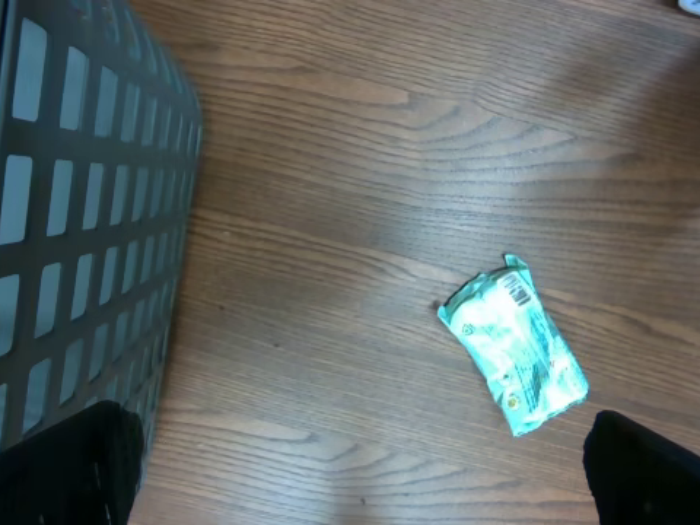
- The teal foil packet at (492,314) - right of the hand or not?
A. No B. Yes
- B
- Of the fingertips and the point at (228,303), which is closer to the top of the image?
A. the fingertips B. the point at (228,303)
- B
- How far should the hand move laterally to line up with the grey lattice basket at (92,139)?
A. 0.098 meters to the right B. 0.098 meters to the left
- B
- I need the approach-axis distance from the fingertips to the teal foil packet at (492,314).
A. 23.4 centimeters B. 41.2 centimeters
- A
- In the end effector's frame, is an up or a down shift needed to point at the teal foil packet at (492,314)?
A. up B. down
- B
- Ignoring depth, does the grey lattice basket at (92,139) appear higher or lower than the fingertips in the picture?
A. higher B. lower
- A
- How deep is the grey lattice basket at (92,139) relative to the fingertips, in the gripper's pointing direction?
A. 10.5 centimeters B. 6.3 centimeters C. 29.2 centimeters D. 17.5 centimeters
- A
